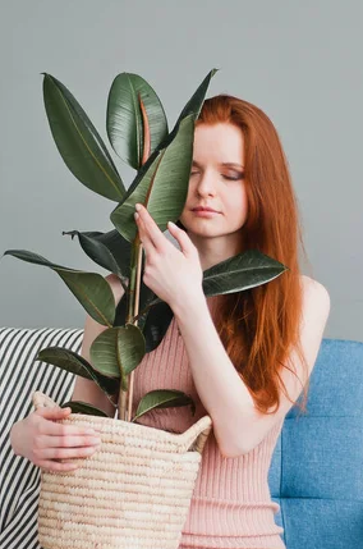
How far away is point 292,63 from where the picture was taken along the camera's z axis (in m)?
2.44

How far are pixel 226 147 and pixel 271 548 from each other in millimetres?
724

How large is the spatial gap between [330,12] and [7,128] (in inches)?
37.9

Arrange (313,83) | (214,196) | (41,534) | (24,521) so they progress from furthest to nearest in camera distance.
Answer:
(313,83), (24,521), (214,196), (41,534)

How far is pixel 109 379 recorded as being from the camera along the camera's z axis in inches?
58.4

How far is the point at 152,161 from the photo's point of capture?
53.0 inches

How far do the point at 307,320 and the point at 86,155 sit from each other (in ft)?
1.71

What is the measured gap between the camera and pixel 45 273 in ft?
8.31

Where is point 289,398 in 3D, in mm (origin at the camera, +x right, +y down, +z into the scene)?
(191, 219, 1545)

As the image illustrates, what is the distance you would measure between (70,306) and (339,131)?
89 centimetres

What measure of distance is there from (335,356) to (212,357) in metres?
0.66

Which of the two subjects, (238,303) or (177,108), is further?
(177,108)

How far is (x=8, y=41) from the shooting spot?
2555mm

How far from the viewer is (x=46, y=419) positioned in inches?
54.7

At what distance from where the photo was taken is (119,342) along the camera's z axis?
4.51ft

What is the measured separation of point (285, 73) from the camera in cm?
244

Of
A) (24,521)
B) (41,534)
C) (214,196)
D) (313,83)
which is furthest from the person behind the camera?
(313,83)

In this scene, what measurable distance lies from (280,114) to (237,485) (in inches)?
47.8

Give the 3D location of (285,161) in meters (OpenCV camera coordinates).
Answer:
(0.20, -0.22, 1.70)

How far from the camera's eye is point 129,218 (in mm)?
1377

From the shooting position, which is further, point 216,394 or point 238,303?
point 238,303

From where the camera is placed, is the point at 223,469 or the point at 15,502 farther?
the point at 15,502

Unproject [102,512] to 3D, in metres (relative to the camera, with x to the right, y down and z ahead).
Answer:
(-0.12, 0.36, 1.30)
